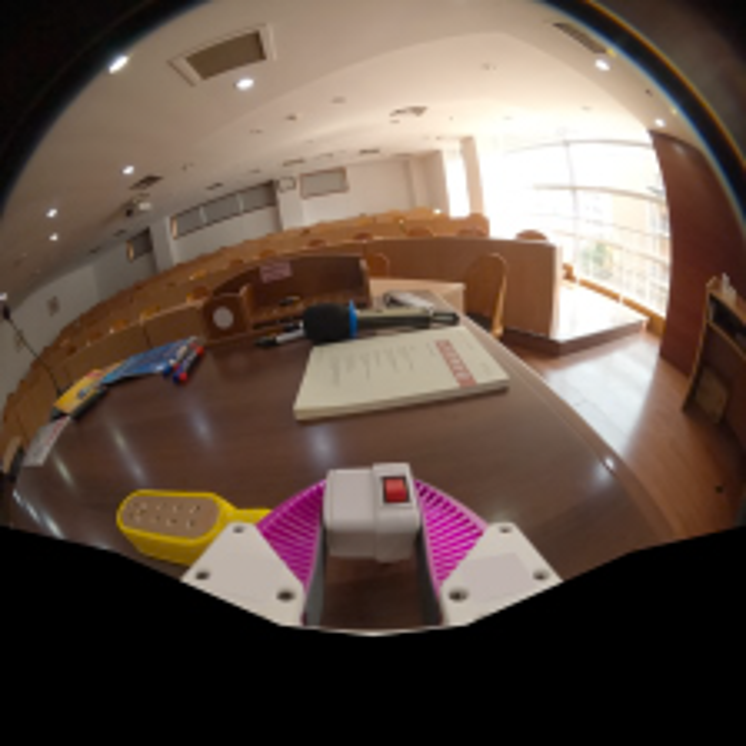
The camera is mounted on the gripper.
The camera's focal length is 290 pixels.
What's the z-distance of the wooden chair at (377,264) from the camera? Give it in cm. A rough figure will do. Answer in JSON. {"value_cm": 250}
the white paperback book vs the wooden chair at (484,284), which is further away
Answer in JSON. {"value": "wooden chair"}
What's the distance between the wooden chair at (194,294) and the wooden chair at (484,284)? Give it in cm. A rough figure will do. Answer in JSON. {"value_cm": 336}
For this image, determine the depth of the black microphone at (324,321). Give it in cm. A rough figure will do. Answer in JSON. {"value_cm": 48}
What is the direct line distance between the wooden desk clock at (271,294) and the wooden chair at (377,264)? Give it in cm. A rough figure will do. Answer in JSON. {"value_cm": 201}
